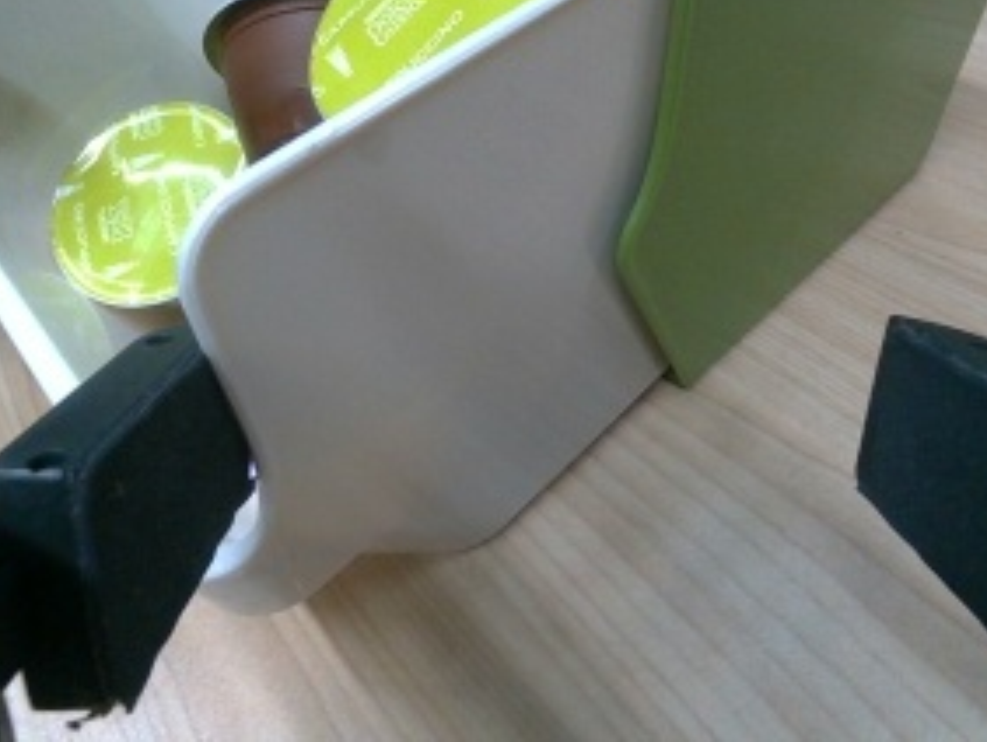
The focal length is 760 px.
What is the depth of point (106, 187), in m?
0.18
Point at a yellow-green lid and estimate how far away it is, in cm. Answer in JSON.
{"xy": [152, 166], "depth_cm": 17.9}
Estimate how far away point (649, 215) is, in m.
0.13
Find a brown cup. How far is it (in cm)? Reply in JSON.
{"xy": [260, 33], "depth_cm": 17.0}
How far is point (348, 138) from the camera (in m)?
0.08
